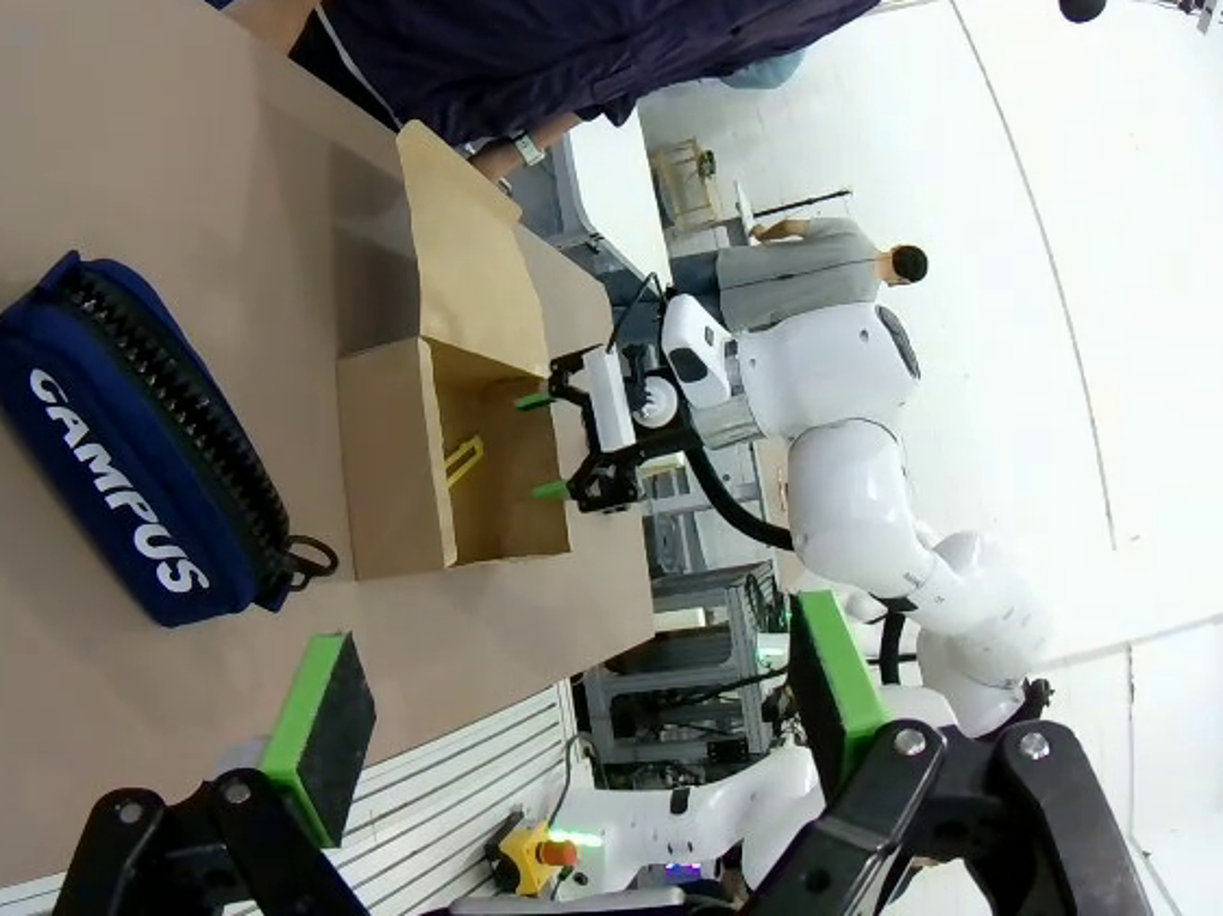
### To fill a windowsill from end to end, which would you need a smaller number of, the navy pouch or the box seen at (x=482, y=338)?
the box

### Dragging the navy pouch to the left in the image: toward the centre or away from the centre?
away from the centre

